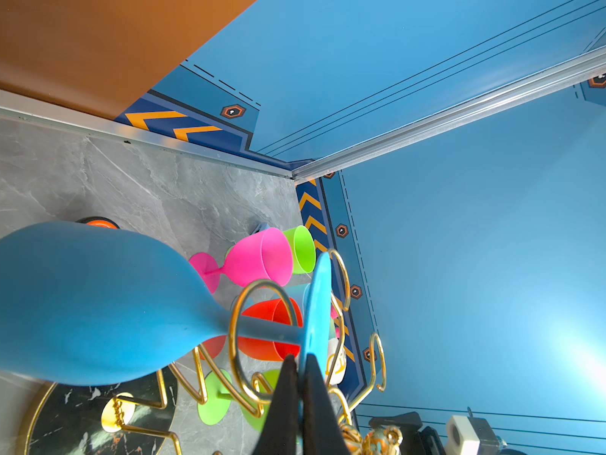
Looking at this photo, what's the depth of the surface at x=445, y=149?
72.4 cm
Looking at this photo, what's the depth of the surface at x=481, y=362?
71.1 cm
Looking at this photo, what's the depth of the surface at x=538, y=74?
59.7 cm
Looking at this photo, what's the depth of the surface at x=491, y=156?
67.7 cm
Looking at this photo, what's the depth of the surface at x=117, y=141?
37.4 cm
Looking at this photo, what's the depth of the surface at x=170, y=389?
35.2 cm
